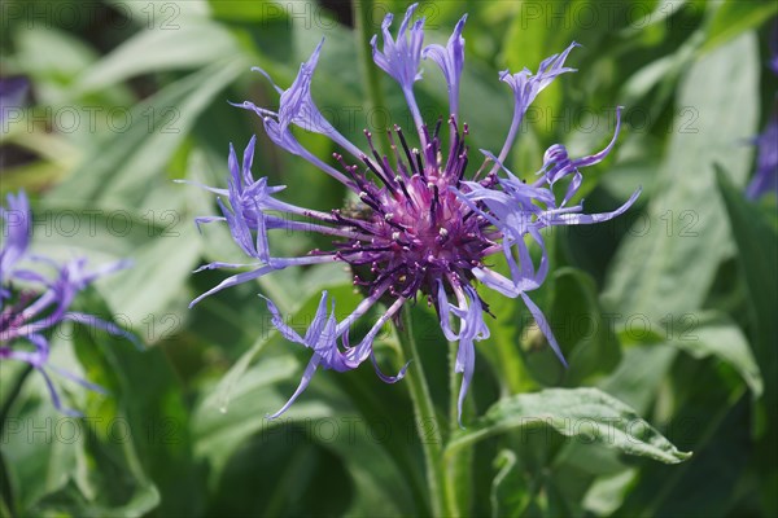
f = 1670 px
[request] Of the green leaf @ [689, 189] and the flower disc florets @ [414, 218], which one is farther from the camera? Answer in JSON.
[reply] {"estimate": "green leaf"}
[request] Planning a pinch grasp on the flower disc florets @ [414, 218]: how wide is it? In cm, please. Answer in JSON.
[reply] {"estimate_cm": 2.3}
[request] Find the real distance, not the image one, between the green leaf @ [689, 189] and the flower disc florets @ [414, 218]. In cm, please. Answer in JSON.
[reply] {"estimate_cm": 9.5}
